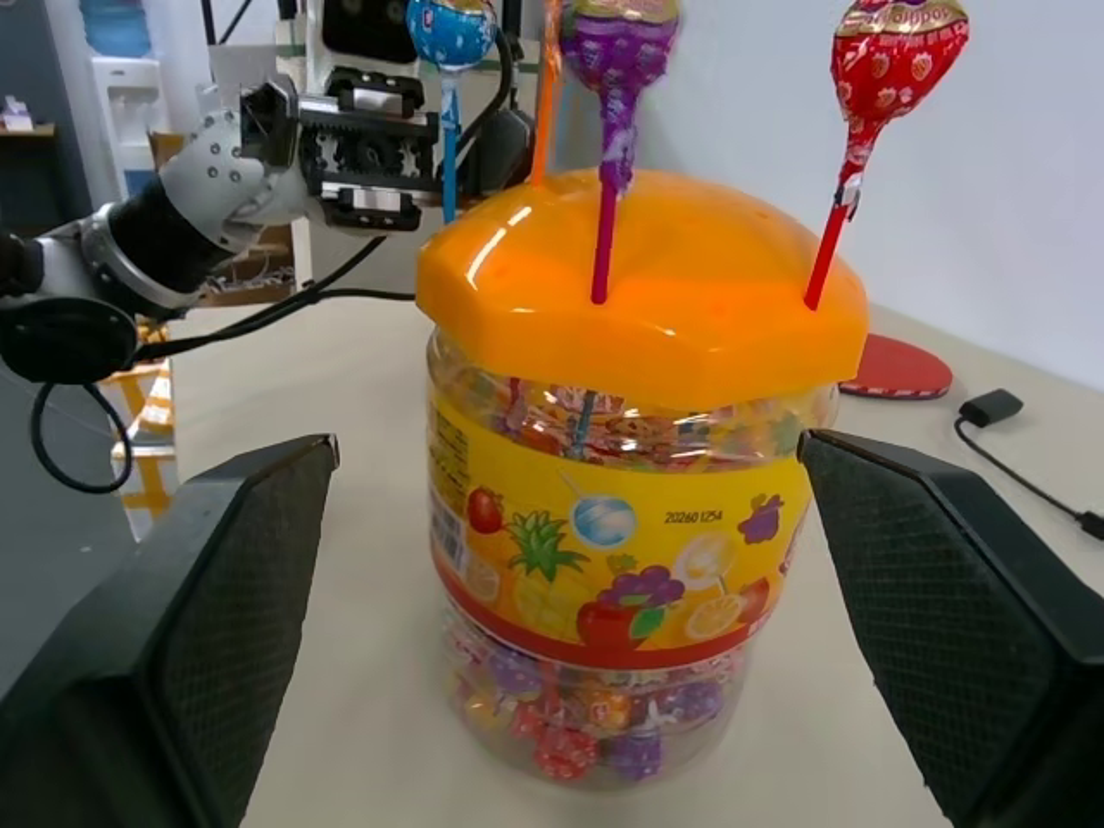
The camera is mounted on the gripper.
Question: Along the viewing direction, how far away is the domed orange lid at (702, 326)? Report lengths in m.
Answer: 0.154 m

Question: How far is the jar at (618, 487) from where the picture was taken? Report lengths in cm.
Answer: 17.6 cm

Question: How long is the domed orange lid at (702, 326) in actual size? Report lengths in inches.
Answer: 4.7 in

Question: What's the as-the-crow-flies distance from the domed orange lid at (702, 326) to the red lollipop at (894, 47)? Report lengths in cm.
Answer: 6.9 cm

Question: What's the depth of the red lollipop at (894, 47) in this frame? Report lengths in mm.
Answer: 140 mm

